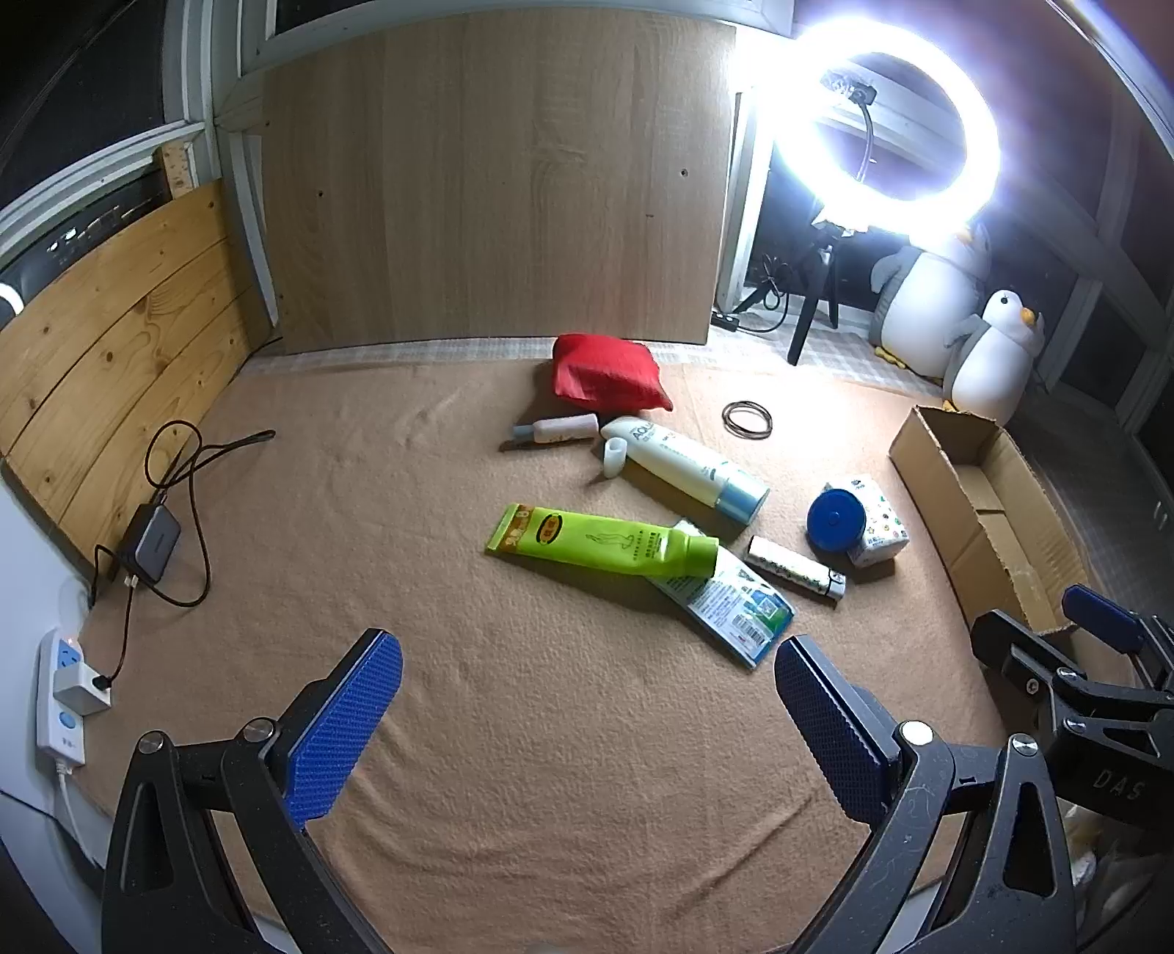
Q: If a finger tracing straight across the picture must touch the small bottle at pixel 585,425 before the blue disc, does it start from the right or left?
A: left
Q: Suppose the left side of the image were blacked out. Would the blue disc be hidden?
A: no
Q: If y counts upward from the bottom of the image, does min(y of the red pouch, y of the lime-green tube at pixel 613,544) equal the y of the red pouch?
A: no
